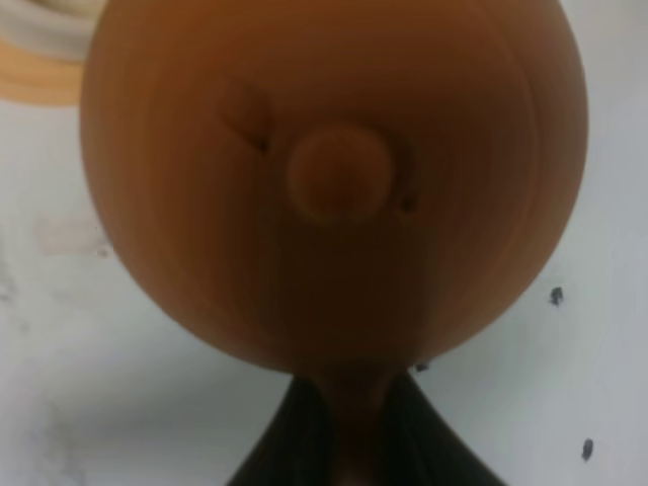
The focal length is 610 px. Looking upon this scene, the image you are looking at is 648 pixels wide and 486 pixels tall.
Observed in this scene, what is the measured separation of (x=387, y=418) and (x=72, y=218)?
0.324ft

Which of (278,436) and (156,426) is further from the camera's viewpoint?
(156,426)

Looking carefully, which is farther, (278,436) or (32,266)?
(32,266)

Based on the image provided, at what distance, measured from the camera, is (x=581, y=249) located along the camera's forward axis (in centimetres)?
26.1

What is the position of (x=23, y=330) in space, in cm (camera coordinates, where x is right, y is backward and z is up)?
(-7.4, -15.2, -2.1)

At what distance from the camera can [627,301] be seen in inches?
11.05

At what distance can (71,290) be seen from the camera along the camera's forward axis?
157 mm

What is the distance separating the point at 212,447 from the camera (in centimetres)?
18.1

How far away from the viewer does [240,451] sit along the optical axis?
7.32 inches

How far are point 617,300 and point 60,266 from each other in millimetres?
233

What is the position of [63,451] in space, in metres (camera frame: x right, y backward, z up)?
(-0.067, -0.160, -0.053)

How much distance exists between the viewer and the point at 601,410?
0.28 m

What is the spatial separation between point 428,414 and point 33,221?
0.11m

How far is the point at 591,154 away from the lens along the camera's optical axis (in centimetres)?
25.9

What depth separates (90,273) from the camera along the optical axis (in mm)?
159

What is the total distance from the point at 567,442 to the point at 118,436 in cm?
19.3

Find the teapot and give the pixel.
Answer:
(334, 172)

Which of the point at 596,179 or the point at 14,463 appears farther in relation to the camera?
the point at 596,179
